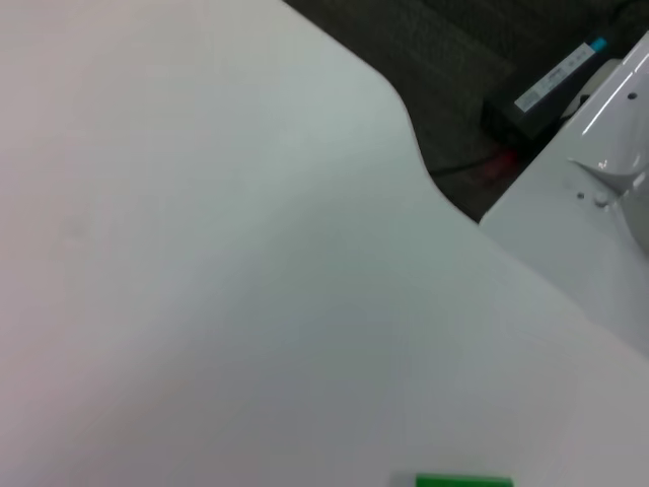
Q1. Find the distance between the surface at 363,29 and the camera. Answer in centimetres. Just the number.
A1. 121.1

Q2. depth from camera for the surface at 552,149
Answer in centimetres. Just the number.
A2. 74.2

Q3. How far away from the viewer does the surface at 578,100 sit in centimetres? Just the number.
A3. 84.2

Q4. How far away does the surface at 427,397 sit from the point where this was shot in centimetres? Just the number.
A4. 21.8

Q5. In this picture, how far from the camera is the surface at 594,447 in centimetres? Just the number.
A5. 20.5

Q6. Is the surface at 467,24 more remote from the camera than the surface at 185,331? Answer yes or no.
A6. yes

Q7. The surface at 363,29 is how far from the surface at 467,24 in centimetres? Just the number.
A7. 19.8

